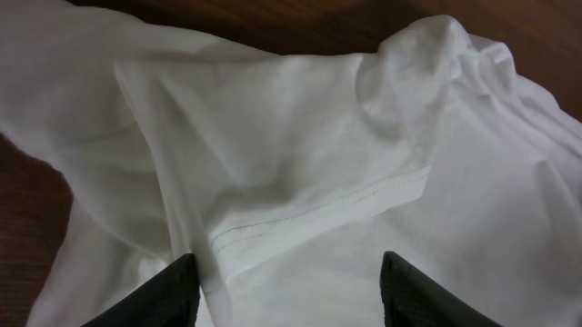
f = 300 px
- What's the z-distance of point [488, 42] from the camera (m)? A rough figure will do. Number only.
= 0.19
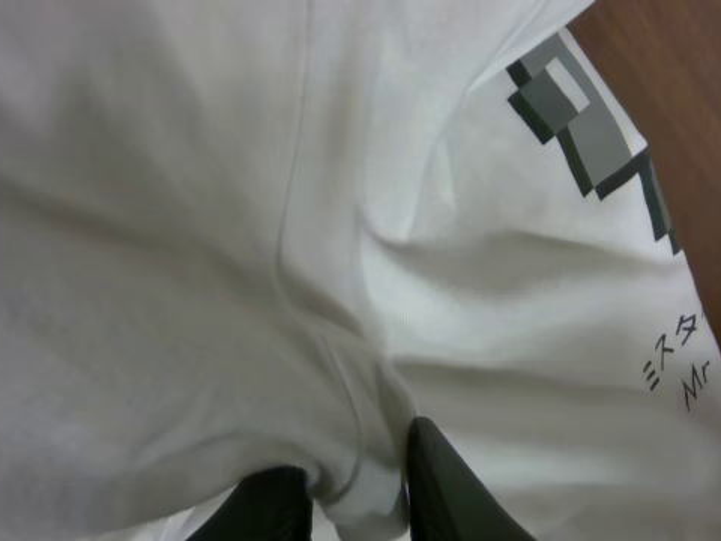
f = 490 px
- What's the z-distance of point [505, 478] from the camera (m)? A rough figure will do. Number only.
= 0.16
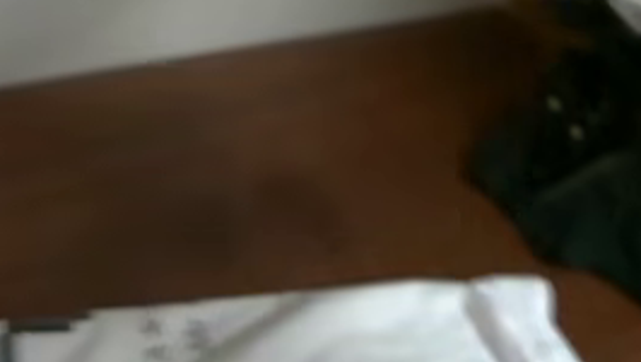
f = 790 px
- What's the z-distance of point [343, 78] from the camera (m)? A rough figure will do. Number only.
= 0.77
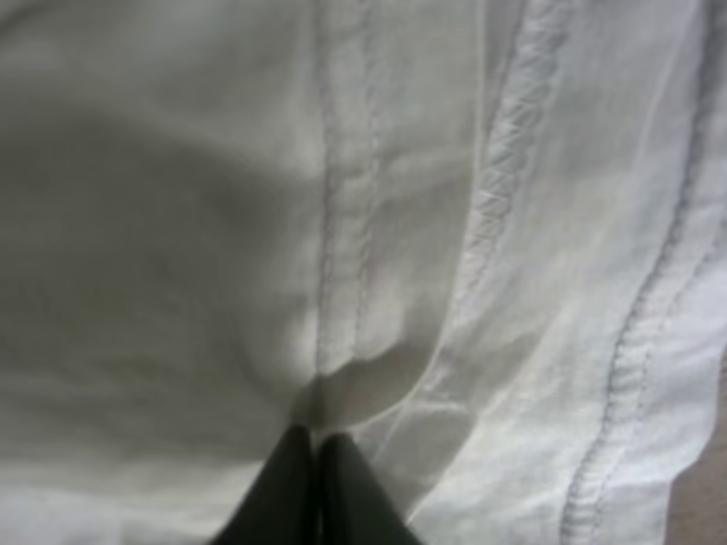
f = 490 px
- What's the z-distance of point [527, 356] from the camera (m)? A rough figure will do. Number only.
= 0.09
